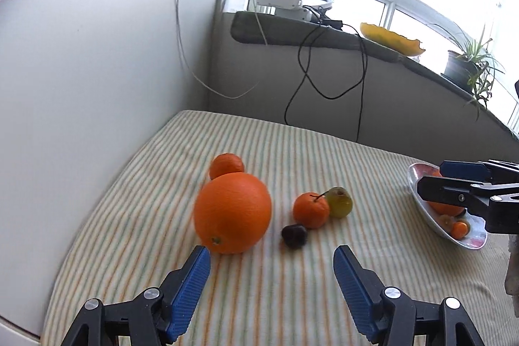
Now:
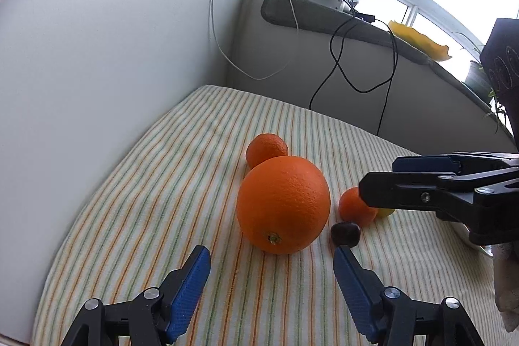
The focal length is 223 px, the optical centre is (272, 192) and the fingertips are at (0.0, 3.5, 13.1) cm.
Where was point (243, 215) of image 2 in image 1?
[197, 223]
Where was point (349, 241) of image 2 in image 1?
[299, 242]
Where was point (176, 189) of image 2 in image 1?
[152, 206]
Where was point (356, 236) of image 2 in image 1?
[303, 237]
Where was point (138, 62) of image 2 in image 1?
[116, 104]
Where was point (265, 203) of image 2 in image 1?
[210, 213]
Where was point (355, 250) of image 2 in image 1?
[304, 249]
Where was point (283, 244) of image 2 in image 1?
[226, 245]
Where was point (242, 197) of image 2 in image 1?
[196, 209]
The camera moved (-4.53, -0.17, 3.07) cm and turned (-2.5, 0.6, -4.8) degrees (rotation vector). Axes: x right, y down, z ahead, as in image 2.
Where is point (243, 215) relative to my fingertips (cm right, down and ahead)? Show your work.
Match in image 1: (197, 223)
Lens distortion: too large to triangulate
Depth ≈ 13.7 cm
Right of the camera = (x - centre x) × depth / focal length = (243 - 272) × 13.7 / 223 = -1.8 cm
Down from the camera = (y - centre y) × depth / focal length = (215 - 192) × 13.7 / 223 = 1.4 cm
From the fingertips = (right, down, depth) - fingertips = (-1.8, 1.4, 13.7) - (0.0, 3.5, 13.1) = (-1.8, -2.1, 0.6) cm
Between the fingers? maybe
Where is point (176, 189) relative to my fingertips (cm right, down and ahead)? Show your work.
Match in image 1: (152, 206)
Lens distortion: too large to triangulate
Depth ≈ 17.5 cm
Right of the camera ≈ -8.1 cm
Down from the camera ≈ -0.3 cm
From the fingertips = (right, down, depth) - fingertips = (-8.1, -0.3, 17.5) - (0.0, 3.5, 13.1) = (-8.1, -3.8, 4.4) cm
Between the fingers? no
